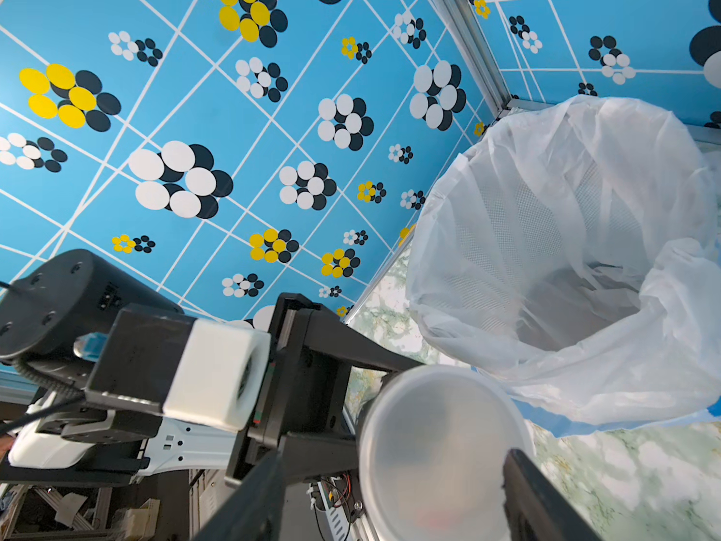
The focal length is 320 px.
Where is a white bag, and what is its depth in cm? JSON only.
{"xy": [568, 285], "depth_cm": 46.4}
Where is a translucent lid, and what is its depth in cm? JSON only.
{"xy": [443, 424], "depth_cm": 10.1}
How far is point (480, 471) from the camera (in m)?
0.098
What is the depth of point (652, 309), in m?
0.193
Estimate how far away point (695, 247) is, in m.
0.190
